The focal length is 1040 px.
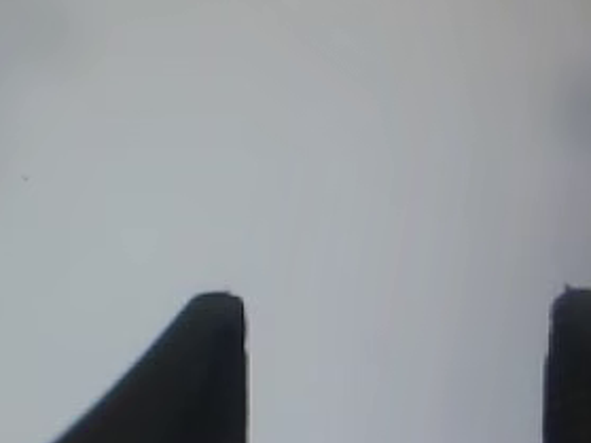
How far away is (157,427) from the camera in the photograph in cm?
9.2

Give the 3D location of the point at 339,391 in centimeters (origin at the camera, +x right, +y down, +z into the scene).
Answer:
(1.7, 6.1, 39.0)

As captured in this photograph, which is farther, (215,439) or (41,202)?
(41,202)

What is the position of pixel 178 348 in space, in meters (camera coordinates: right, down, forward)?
(-0.011, 0.012, 0.106)

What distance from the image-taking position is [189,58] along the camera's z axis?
40.7 centimetres

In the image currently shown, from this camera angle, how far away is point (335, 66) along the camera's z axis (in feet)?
1.33

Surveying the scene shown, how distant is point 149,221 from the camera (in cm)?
40.0

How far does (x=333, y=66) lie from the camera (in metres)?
0.41

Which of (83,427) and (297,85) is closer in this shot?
(83,427)

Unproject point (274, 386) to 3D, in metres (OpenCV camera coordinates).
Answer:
(-0.007, 0.059, 0.391)

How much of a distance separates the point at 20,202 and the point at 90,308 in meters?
0.05

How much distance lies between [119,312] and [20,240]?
0.151ft

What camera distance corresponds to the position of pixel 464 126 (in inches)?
15.76

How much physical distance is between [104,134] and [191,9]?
5.9 centimetres

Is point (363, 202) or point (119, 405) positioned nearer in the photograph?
point (119, 405)

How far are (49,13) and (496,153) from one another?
0.600 feet

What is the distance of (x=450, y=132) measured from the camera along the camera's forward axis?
1.312 ft

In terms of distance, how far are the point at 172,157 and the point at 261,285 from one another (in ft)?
0.19

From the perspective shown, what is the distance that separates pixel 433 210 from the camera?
0.40m

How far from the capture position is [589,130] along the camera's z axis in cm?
39.9

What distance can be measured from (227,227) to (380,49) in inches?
3.58
